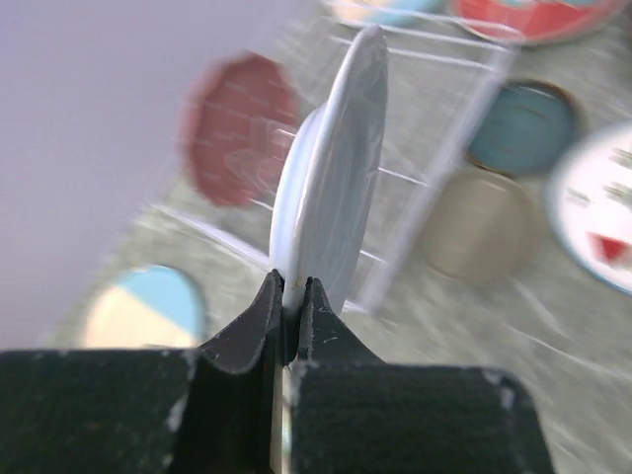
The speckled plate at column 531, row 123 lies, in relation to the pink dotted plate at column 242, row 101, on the right side of it in the image.
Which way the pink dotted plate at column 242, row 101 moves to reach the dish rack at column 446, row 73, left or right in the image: right.
